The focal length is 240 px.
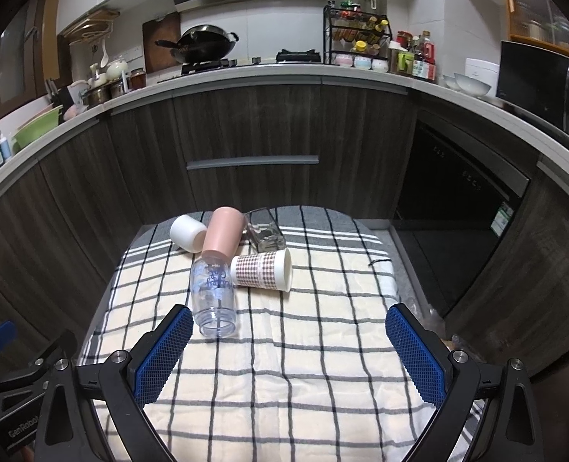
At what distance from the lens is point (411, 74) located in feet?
2.522

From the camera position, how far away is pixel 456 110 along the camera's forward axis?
0.526 m

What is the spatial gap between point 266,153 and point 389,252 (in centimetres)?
73.8

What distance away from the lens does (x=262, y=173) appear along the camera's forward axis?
3.333 feet

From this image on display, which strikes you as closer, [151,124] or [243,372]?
[243,372]

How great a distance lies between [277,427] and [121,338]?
0.982 feet

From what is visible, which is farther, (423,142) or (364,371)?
(423,142)

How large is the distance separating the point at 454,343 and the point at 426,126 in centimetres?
77.1

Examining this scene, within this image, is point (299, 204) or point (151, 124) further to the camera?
point (299, 204)

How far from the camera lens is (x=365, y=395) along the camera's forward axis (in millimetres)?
254

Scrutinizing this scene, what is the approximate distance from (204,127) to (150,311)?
77.0 centimetres

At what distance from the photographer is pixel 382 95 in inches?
30.37

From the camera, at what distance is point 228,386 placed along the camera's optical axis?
273 mm

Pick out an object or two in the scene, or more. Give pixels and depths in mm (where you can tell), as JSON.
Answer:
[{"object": "white cup", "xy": [187, 233], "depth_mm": 443}, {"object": "black oven", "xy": [457, 213], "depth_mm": 603}, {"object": "checked cloth", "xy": [305, 359], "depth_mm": 306}, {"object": "pink cup", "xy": [224, 234], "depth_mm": 432}, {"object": "clear glass", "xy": [265, 230]}, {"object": "brown-checked paper cup", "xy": [262, 269], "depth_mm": 369}]

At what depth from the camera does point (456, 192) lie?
0.606 m

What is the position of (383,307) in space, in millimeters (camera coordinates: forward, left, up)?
(364, -168, -130)

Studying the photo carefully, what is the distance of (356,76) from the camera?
71.9cm

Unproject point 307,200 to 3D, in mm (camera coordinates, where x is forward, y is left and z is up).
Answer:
(1107, -106, 144)
